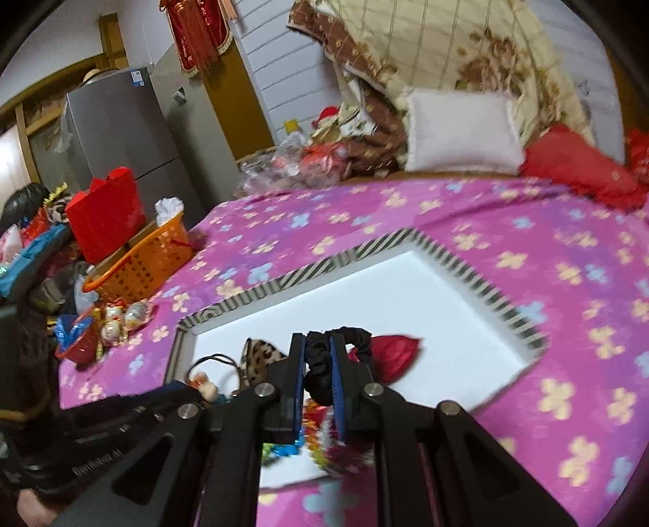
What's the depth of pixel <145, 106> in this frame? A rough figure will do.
It's roughly 90 cm from the lens.
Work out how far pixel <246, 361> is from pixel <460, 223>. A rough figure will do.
Around 35 cm.
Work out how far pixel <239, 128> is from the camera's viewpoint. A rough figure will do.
Around 116 cm.
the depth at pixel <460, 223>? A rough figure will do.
The depth is 33 cm.
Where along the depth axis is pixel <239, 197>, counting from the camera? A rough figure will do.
The depth is 92 cm.
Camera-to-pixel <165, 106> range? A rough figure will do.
Approximately 127 cm.
